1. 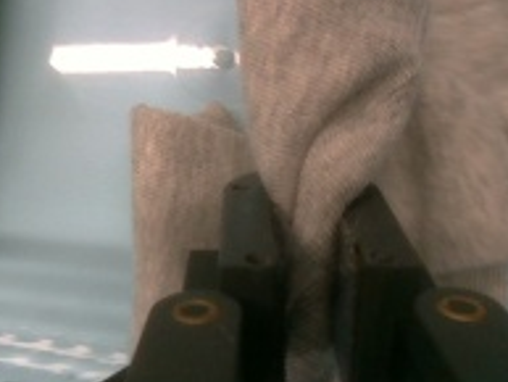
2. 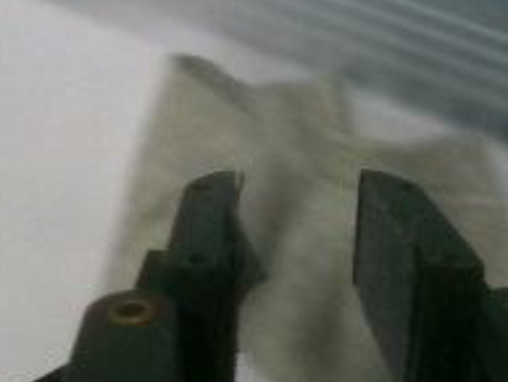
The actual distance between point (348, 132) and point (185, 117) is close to 5 cm.
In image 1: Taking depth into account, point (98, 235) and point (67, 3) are 6 cm apart.
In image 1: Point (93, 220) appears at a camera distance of 15 cm.
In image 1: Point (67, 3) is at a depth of 15 cm.
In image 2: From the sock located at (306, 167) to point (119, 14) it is 8 cm.
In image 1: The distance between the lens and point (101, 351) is 15 cm.
